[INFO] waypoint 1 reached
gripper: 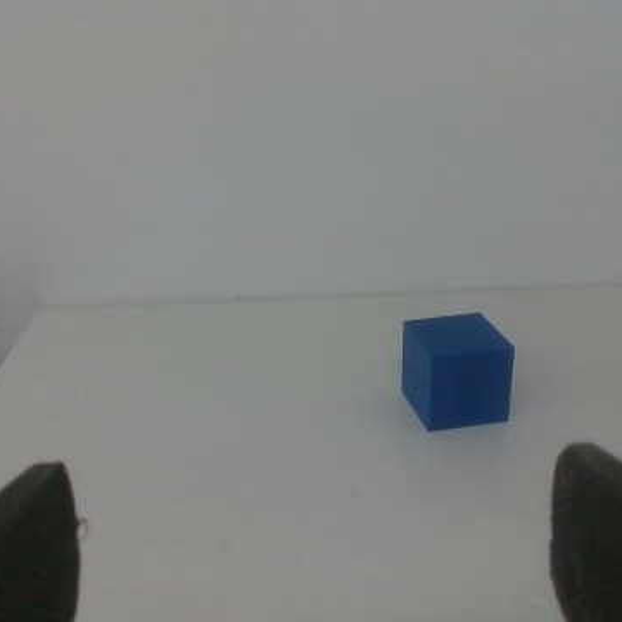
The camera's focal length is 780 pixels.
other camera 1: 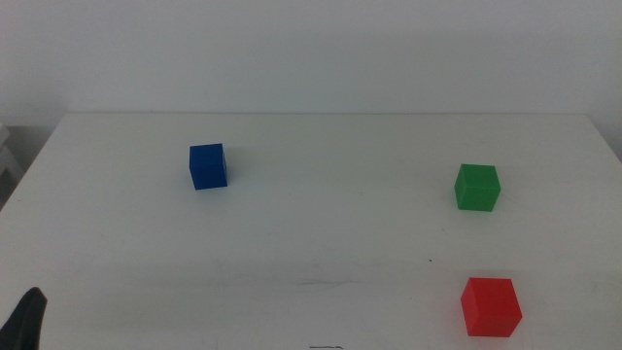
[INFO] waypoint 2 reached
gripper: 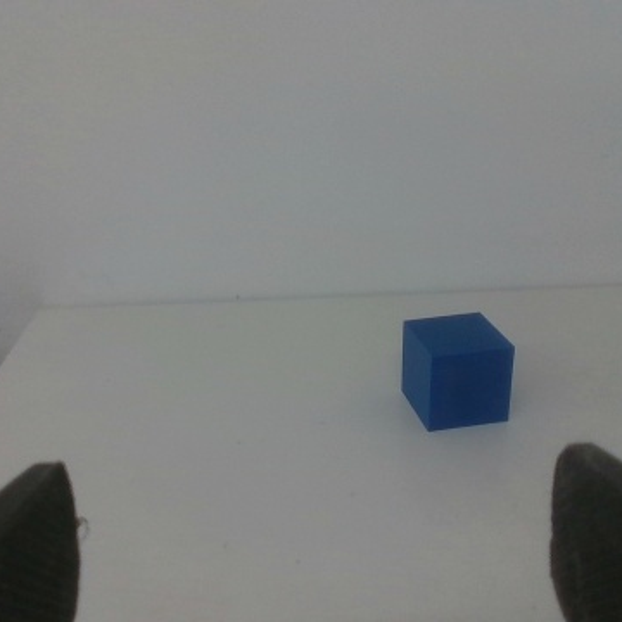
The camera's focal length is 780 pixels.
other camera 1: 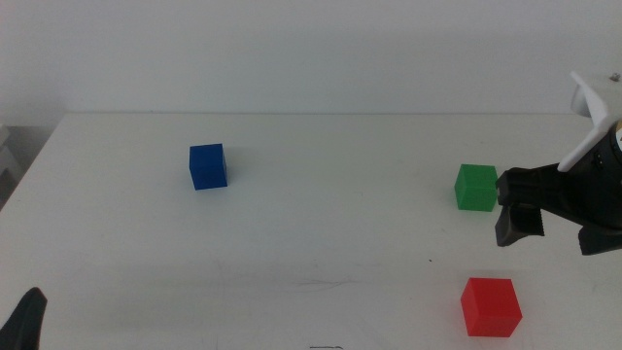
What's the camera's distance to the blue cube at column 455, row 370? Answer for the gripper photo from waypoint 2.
44.9 centimetres

